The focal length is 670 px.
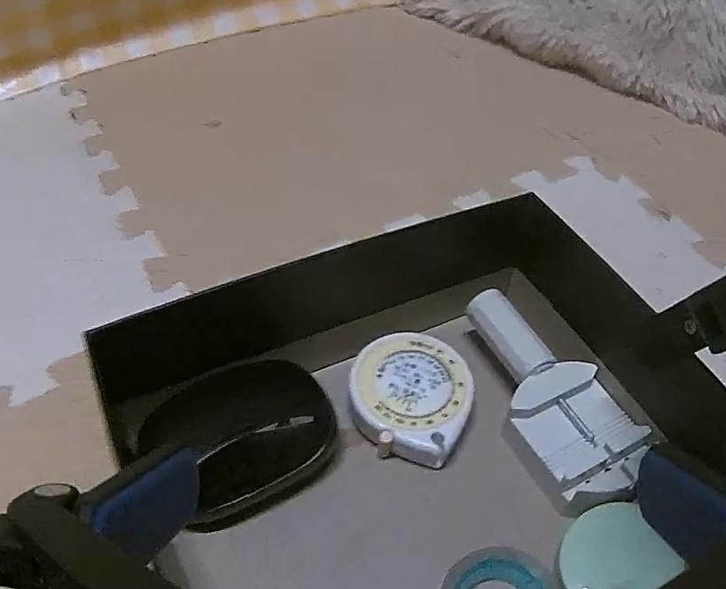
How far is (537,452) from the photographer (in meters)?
0.253

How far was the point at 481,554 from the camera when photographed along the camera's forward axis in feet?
0.739

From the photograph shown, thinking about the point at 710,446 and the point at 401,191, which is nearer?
the point at 710,446

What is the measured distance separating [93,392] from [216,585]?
0.110 meters

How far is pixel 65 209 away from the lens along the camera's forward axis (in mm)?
373

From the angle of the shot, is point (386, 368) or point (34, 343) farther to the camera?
point (34, 343)

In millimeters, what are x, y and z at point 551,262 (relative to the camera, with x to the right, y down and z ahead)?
(83, -14, 285)

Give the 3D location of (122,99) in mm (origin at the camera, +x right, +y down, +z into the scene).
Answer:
(-181, -143, 458)

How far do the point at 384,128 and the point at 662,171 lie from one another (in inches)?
7.75

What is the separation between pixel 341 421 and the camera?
0.279 m

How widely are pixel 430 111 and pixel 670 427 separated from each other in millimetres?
293

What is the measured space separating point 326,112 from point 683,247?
0.837 ft

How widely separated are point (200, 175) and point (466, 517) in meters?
0.259

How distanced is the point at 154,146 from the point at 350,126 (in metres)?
0.132

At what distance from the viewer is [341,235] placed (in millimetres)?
364

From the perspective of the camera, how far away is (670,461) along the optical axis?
0.378 feet

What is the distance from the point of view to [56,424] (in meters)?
0.272

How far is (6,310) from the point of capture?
0.316m

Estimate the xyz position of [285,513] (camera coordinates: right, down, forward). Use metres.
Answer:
(-0.031, 0.085, 0.248)

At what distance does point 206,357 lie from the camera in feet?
0.850

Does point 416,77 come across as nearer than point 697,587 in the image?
No

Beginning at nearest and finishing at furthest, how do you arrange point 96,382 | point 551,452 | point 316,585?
point 96,382 < point 316,585 < point 551,452

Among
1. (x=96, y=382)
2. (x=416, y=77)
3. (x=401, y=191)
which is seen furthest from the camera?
(x=416, y=77)
